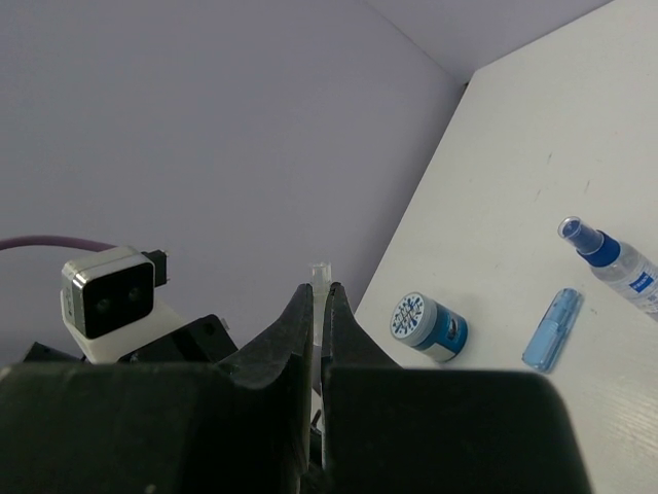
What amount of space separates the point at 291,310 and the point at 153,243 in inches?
23.99

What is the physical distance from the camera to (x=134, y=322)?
23.5cm

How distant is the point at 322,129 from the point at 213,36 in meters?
0.244

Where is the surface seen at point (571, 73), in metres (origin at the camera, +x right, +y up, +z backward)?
(0.328, 0.240, -0.561)

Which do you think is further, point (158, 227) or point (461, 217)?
point (158, 227)

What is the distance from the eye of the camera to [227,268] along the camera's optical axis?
2.316 feet

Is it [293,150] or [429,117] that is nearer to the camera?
[293,150]

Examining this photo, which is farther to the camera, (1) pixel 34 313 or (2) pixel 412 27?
(2) pixel 412 27

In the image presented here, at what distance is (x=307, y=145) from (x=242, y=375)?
718 mm

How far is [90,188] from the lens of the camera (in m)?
0.620

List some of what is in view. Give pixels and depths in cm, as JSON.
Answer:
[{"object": "blue-capped bottle", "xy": [613, 260], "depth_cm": 27.7}, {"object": "blue capsule", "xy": [551, 329], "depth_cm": 37.9}]

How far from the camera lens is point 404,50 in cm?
83.0

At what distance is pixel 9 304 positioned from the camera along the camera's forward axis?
56.6 centimetres

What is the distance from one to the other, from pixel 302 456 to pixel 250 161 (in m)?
0.679

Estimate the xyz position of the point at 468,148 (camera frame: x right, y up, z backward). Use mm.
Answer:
(226, 165, -697)

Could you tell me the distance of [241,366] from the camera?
76 mm

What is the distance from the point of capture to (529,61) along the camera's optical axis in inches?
26.39

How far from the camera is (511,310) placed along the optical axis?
17.60 inches
